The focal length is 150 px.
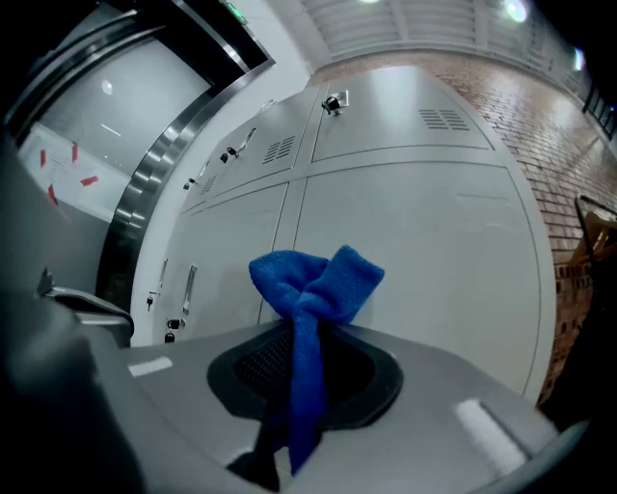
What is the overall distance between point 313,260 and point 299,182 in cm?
12.9

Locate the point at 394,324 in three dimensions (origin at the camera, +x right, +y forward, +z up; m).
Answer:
(0.067, 0.097, -0.062)

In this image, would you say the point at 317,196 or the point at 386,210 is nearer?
the point at 386,210

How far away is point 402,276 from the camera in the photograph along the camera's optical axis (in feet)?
0.35

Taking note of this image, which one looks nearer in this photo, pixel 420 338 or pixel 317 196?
pixel 420 338

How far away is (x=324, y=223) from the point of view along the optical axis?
156 millimetres

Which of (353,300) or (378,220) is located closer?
(353,300)

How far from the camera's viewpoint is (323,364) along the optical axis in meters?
0.08

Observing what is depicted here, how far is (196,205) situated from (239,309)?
413 mm

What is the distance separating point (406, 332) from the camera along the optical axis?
91mm

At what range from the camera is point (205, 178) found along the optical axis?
0.45m

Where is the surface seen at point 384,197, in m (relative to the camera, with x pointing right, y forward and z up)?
(0.076, 0.135, 0.050)

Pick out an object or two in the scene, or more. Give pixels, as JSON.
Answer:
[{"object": "blue cloth", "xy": [313, 281]}]

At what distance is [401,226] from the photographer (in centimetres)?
11.9

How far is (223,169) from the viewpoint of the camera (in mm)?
377

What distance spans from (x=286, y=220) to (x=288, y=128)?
0.26m

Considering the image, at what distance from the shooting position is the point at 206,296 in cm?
21.6

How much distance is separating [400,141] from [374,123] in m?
0.07
